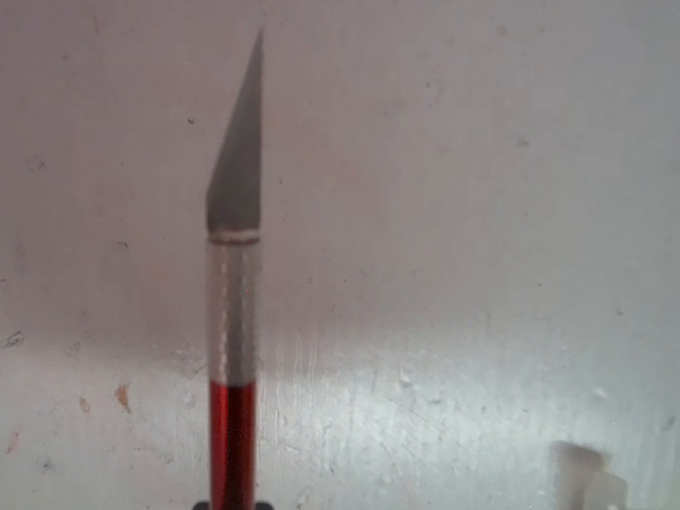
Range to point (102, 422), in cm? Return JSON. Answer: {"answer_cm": 11.8}
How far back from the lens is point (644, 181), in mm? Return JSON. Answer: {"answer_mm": 118}
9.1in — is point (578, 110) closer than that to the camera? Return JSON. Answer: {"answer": true}
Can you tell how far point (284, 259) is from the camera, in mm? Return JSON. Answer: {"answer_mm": 113}
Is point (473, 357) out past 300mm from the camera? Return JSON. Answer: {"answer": false}
